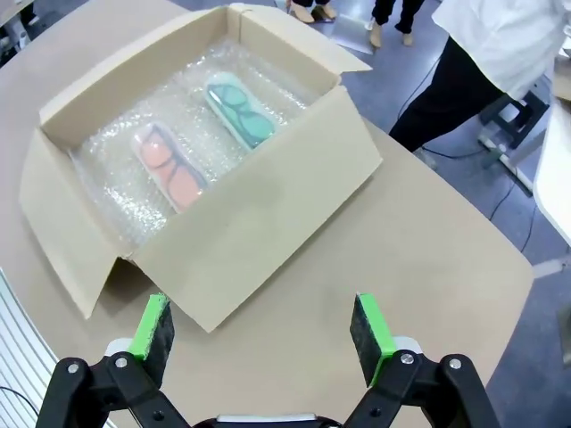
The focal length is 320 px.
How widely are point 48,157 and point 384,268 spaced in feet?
1.534

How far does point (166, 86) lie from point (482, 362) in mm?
662

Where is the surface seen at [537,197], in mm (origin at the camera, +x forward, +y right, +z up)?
(520, 514, 47)

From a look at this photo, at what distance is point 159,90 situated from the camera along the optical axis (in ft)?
1.567

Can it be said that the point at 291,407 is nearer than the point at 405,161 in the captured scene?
Yes

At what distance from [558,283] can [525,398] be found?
2.231 feet

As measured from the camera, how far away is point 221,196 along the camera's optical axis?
343 millimetres

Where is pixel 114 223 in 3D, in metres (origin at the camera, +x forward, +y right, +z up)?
(0.370, -0.216, -0.004)

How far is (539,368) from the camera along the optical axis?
1181 millimetres

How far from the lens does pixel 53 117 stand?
0.355 metres

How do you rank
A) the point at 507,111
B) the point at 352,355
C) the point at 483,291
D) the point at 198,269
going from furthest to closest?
1. the point at 507,111
2. the point at 483,291
3. the point at 352,355
4. the point at 198,269

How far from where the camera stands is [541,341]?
1.233 metres

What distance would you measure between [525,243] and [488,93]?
1.075m

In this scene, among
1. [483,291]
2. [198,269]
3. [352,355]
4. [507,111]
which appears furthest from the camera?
[507,111]

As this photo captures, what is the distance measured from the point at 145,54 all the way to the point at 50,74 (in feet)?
1.006

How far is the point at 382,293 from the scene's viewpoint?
414 mm

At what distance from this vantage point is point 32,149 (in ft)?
1.116

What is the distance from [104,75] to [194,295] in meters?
0.333

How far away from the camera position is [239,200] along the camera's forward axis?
35.3 cm

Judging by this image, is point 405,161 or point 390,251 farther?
point 405,161

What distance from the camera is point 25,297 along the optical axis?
365mm

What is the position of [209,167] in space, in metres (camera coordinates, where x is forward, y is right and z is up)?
(0.442, -0.108, 0.074)

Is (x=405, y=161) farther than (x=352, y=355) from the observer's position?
Yes
